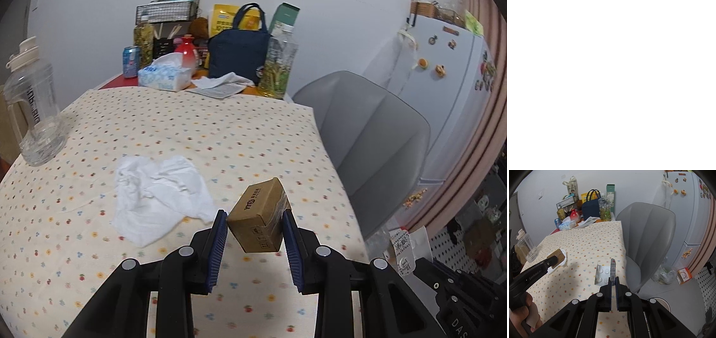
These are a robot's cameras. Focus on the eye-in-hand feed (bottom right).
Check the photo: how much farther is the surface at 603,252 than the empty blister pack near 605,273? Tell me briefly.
By about 0.157m.

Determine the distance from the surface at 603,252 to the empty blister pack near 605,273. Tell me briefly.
My estimate is 0.167m.

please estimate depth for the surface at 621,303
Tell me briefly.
Approximately 0.069m.

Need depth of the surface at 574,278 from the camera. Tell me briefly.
The surface at 574,278 sits about 0.228m away.

